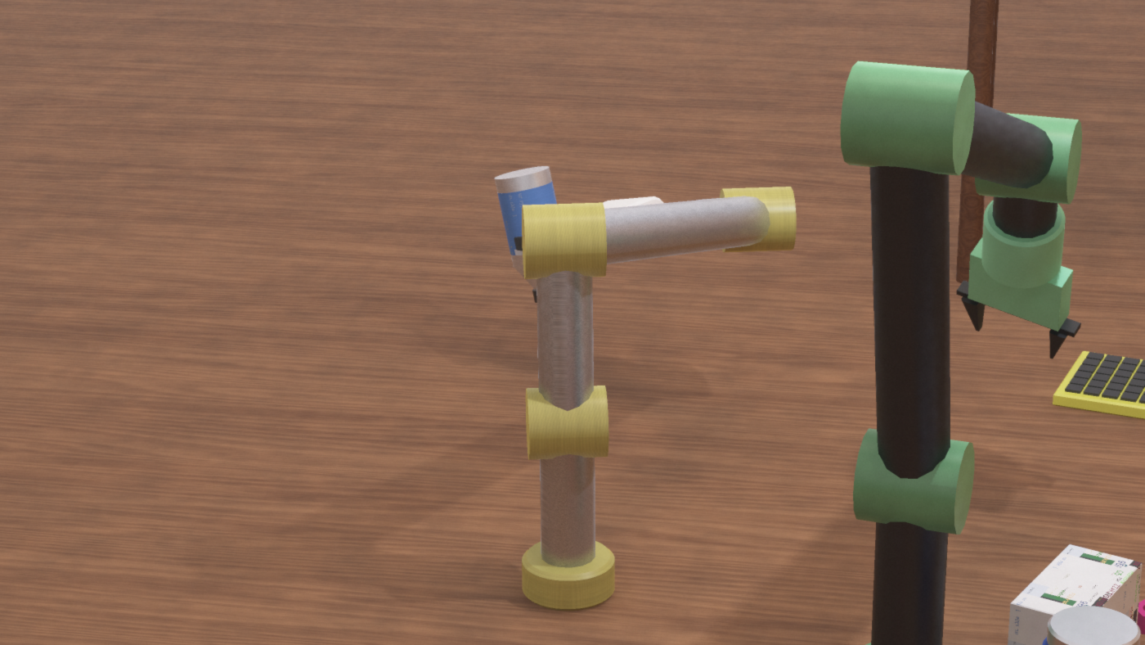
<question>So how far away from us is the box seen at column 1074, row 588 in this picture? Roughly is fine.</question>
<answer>1.9 meters, roughly.</answer>
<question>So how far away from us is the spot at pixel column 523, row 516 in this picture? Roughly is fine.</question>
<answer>2.2 meters, roughly.</answer>
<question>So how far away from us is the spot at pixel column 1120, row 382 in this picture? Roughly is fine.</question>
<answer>2.4 meters, roughly.</answer>
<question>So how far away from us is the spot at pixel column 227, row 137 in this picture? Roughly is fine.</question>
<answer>3.4 meters, roughly.</answer>
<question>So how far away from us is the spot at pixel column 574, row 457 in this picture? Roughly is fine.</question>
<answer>2.0 meters, roughly.</answer>
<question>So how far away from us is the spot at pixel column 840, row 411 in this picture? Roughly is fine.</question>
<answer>2.4 meters, roughly.</answer>
